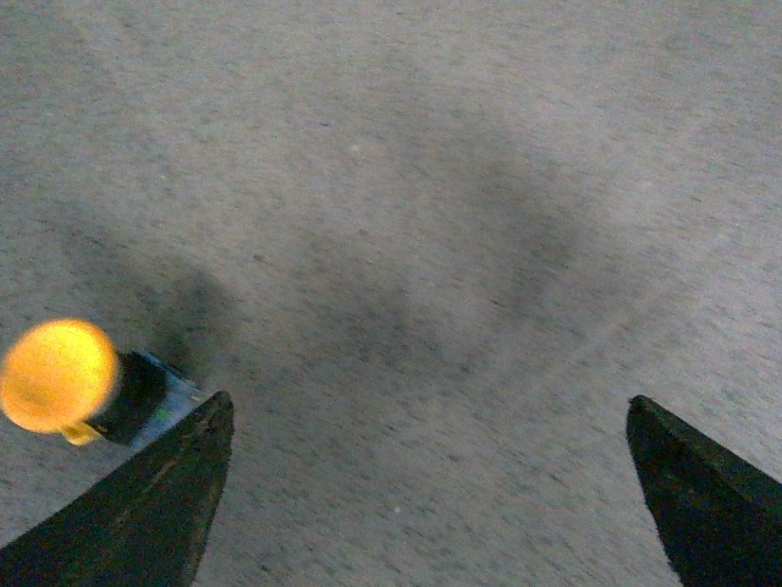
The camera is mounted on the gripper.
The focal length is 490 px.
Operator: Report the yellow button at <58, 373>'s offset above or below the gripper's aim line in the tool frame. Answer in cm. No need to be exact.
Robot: 3 cm down
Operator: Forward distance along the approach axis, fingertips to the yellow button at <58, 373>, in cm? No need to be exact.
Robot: Around 5 cm
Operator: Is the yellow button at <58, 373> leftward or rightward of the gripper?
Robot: Left
